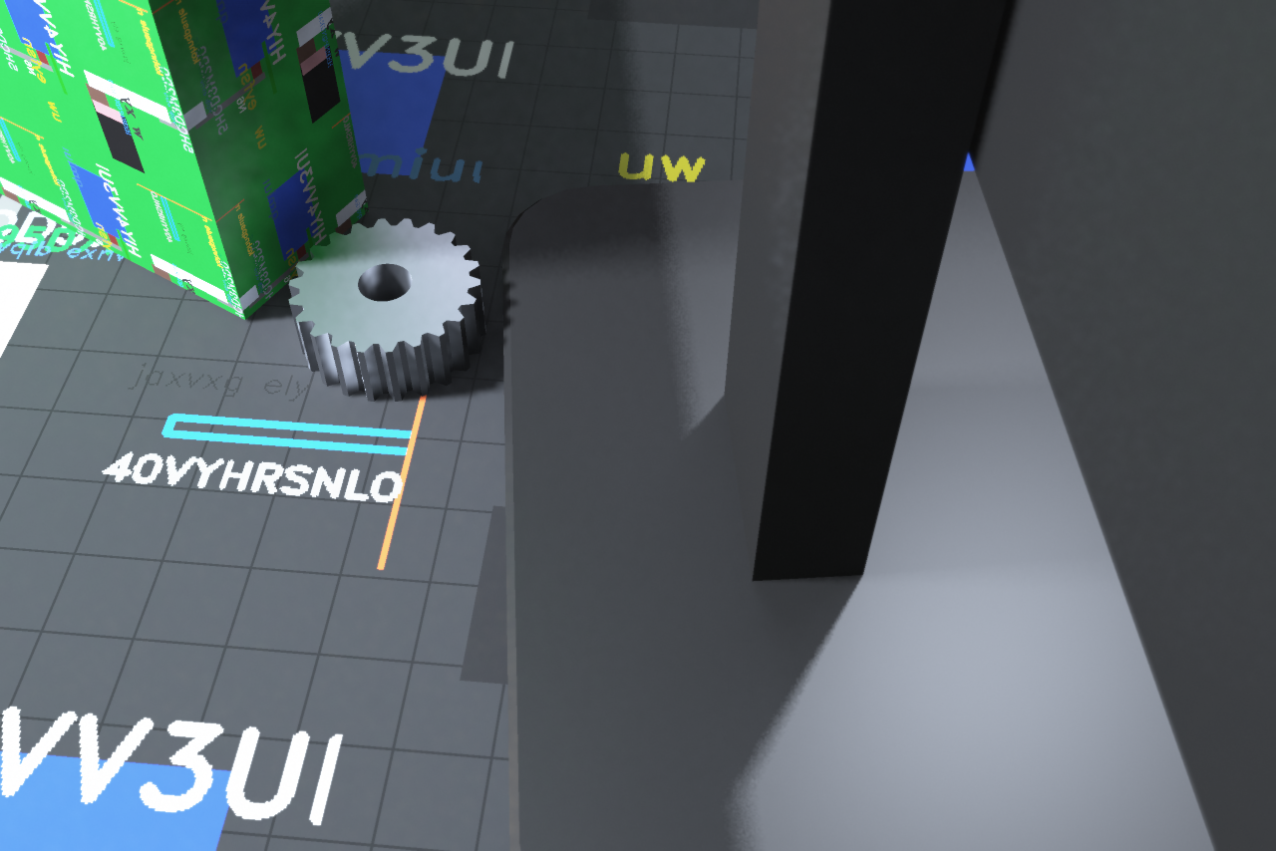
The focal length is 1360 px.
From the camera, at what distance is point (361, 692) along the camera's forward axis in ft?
0.967

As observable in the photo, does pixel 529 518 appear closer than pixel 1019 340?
Yes

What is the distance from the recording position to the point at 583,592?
30.0cm

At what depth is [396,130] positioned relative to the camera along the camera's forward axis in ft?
1.370

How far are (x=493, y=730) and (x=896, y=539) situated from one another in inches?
3.93

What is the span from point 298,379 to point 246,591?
0.213 feet

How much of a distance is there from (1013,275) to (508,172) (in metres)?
0.233

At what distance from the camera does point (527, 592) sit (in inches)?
11.80

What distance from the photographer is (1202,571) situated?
14.3 centimetres

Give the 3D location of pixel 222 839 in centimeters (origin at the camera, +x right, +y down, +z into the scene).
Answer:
(-8.4, 8.3, 27.3)

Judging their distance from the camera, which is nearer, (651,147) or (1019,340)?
(1019,340)

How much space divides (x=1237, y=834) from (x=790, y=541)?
0.156 metres

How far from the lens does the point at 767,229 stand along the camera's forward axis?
10.06 inches

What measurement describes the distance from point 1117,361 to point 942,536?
0.152m

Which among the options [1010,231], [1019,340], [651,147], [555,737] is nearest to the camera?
[1010,231]

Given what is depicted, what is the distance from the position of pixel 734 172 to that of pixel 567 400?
10.9 centimetres

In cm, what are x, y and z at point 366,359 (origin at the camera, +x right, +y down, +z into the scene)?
(-6.7, -1.6, 33.5)

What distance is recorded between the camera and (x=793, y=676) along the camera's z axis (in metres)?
0.287

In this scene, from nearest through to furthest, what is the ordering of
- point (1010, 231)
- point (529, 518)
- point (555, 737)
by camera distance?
point (1010, 231) → point (555, 737) → point (529, 518)

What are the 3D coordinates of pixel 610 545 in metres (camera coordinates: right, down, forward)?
(-0.006, 0.027, 0.308)

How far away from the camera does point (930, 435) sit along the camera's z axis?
0.329 m

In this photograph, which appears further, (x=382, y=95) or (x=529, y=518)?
(x=382, y=95)

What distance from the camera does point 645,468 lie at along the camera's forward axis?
1.056ft
